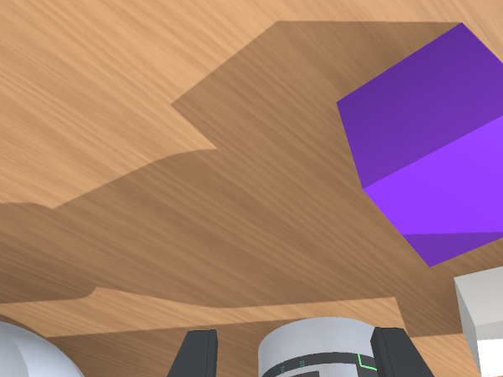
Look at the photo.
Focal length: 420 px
- Checking alignment with the cube at 442,145: does the arm go left or right?
- Right
- Which is the closer one to the gripper tips, the spot at pixel 160,256 or the spot at pixel 430,365?
- The spot at pixel 160,256
- How far should you strafe to line up with the block at 493,318, in cm?
- Right 6.9 centimeters
- From the fingertips, how far forward (along the gripper axis) is the spot at pixel 298,89, in cm?
- 3.3 centimeters
- Along the tool's pointing axis, how far past the tip is the block at 493,318, in cm?
- 1.6 centimeters
